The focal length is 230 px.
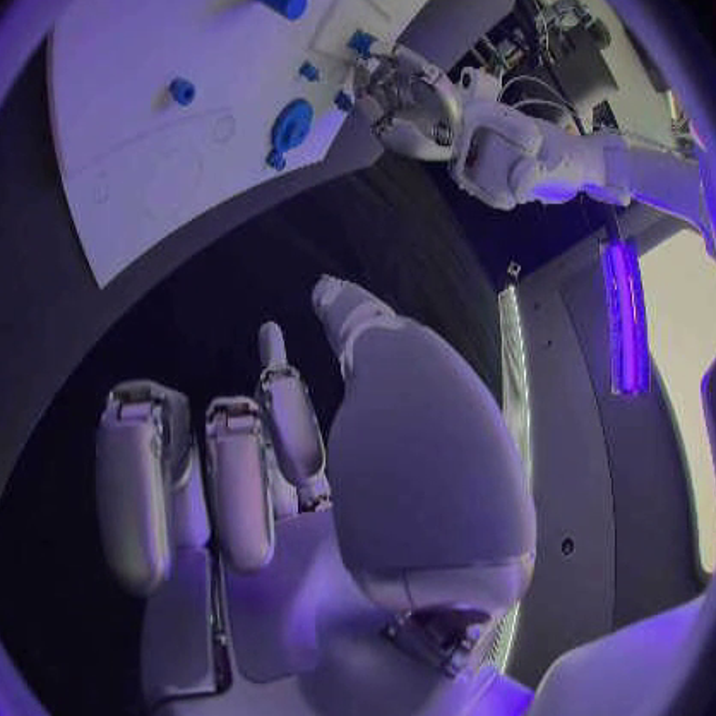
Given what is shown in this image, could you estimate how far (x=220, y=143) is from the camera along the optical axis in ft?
0.525

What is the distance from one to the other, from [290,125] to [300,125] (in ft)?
0.046

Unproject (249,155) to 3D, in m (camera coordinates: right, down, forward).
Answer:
(-0.120, -0.191, 0.210)

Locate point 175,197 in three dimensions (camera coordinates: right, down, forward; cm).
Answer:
(-17.0, -12.7, 15.7)

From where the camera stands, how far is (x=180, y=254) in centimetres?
23.9

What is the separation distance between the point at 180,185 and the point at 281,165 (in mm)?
138

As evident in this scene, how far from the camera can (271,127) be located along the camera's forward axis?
205mm

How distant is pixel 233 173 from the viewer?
0.212 meters

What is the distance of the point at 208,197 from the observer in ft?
0.664

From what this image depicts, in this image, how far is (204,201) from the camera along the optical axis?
20.1 cm

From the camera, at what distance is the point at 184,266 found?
0.845 feet

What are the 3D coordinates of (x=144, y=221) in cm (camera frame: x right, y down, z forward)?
(-19.0, -10.4, 13.9)

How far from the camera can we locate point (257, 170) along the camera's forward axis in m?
0.248

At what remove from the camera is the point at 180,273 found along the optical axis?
254 millimetres

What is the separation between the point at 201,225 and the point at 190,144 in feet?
0.465
